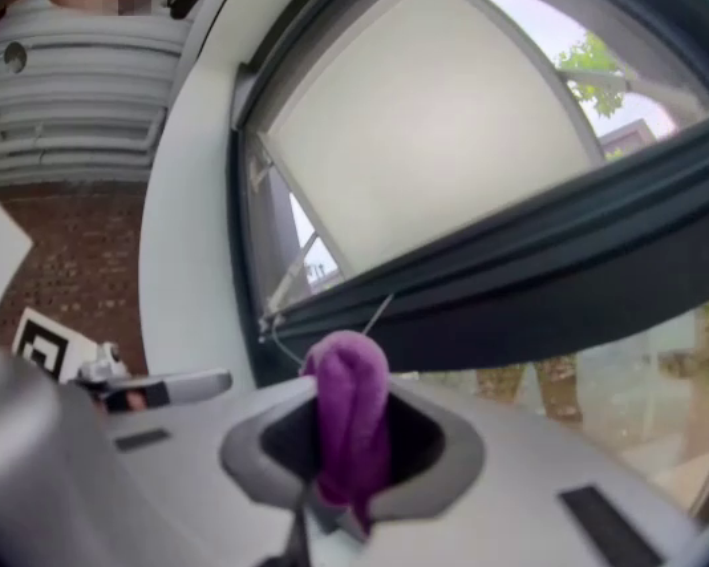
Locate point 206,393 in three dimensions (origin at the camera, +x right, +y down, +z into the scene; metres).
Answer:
(-0.131, 0.099, 0.141)

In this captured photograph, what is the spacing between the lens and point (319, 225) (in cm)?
69.2

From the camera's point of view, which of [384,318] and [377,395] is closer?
[377,395]

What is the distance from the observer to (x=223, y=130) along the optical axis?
23.03 inches

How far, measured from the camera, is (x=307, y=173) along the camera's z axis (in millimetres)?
634

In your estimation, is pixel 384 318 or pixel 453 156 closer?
pixel 384 318

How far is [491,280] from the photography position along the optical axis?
133 mm

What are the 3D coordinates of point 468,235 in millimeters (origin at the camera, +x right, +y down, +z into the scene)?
(91, -38, 146)

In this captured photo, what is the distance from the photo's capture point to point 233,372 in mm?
443

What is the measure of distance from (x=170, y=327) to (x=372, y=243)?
593 millimetres

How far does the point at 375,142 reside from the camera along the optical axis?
1.544ft

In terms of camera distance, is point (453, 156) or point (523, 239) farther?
point (453, 156)

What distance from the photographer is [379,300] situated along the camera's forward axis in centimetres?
20.7

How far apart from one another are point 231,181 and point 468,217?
0.701 m

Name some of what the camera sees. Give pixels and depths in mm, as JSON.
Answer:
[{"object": "purple cloth", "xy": [351, 401], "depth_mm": 80}]

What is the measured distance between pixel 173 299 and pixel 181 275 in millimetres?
64

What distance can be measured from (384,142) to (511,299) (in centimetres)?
50.1

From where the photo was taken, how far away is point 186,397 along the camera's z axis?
12.6cm
